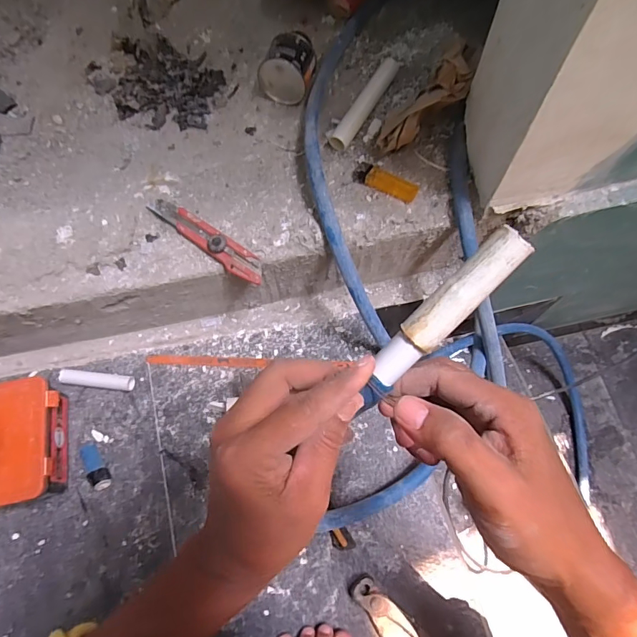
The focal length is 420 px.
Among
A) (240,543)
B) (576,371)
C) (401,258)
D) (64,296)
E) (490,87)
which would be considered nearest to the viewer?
(240,543)

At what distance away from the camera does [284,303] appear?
2.048 feet

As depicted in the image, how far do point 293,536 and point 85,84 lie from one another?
26.84 inches

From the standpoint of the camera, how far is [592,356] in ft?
3.306

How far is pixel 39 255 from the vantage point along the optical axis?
50.5 centimetres

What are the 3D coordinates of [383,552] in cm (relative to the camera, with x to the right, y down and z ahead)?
(7.9, 28.1, 51.0)

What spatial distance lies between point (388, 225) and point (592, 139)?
0.730 feet

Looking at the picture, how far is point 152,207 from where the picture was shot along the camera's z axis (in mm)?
525

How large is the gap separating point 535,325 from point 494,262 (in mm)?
712

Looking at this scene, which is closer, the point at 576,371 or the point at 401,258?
the point at 401,258

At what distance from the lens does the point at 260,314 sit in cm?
62.4

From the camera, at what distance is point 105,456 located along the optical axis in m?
0.551

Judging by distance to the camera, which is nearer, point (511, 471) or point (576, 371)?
point (511, 471)

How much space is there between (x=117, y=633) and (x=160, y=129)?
1.845ft

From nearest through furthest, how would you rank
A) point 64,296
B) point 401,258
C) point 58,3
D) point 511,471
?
point 511,471
point 64,296
point 401,258
point 58,3

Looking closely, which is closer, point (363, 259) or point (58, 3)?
point (363, 259)

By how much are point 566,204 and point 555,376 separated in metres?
0.605

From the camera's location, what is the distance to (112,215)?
512 mm

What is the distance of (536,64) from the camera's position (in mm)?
363

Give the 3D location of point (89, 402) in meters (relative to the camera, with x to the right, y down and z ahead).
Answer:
(-0.315, 0.115, 0.583)

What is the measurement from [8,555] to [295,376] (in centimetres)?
50.3

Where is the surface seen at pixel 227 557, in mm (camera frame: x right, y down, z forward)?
(-52, 138, 244)

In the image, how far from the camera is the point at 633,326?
103.6cm
